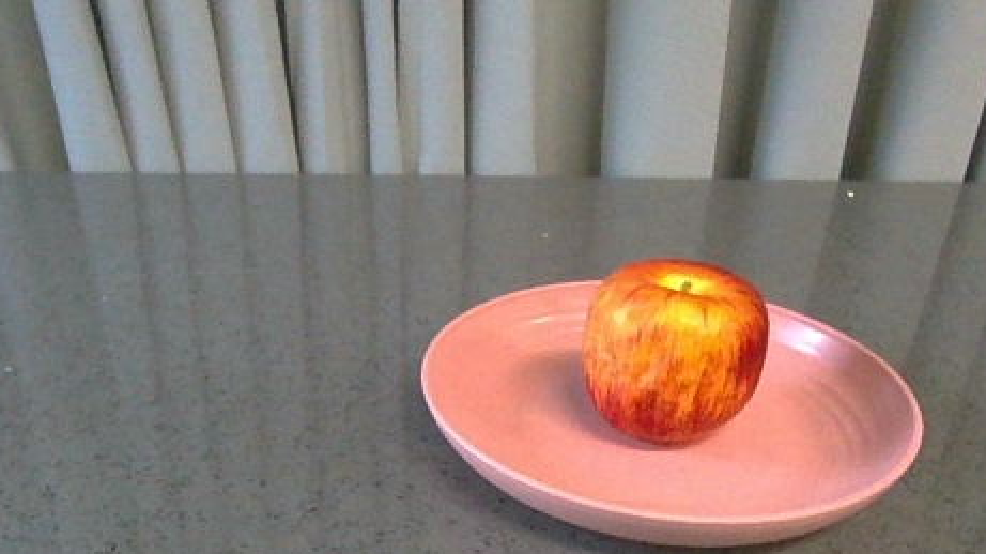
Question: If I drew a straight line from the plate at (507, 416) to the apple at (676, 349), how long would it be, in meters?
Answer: 0.082 m

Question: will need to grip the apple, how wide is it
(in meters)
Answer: 0.065 m

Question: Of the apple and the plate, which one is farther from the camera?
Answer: the plate

